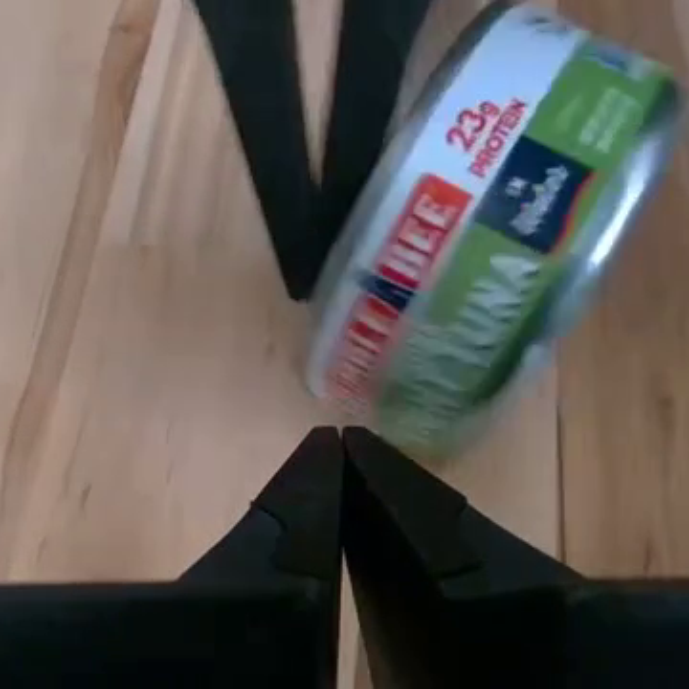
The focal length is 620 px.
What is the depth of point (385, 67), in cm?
8.5
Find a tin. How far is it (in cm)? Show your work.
Position in the image: (529, 152)
Edges: (377, 167), (592, 292)
Size in pixels = √((592 − 377)² + (292 − 167)²) = 249 px
Real size ≈ 3.5 cm
Distance from the camera = focal length × real size ÷ size in pixels = 620 × 3.5 ÷ 249 = 8.7 cm
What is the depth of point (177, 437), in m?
0.164
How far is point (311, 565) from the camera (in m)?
0.060
